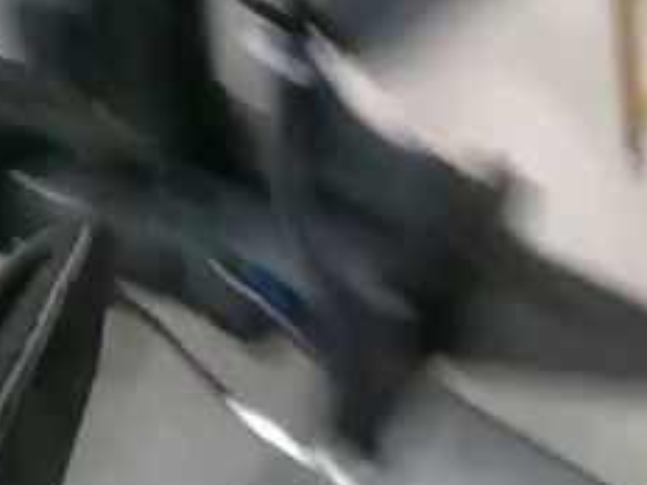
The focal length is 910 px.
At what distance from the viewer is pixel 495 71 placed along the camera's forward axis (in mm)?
705

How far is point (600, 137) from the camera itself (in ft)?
2.158

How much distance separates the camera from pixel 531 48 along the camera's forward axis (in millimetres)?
657

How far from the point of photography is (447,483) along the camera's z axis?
3.484 feet

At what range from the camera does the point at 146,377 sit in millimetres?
921

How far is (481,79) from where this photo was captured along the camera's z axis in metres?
0.721

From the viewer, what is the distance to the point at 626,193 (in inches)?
26.40

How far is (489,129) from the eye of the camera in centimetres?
75.1

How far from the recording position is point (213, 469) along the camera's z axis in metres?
1.007
